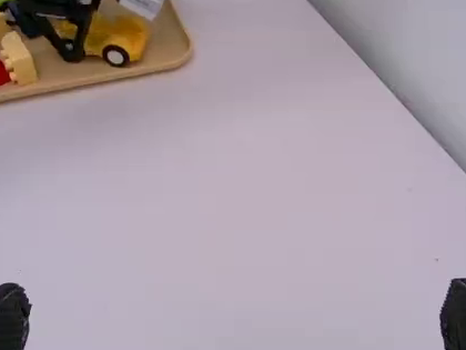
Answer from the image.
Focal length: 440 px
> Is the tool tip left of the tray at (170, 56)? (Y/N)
N
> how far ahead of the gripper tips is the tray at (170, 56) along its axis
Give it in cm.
approximately 41.1 centimetres
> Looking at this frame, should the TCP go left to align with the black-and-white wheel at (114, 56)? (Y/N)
Y
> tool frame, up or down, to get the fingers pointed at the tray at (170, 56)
down
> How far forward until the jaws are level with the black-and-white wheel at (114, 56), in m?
approximately 0.379 metres
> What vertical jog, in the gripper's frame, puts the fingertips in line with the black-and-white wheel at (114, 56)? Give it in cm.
4.1 centimetres down
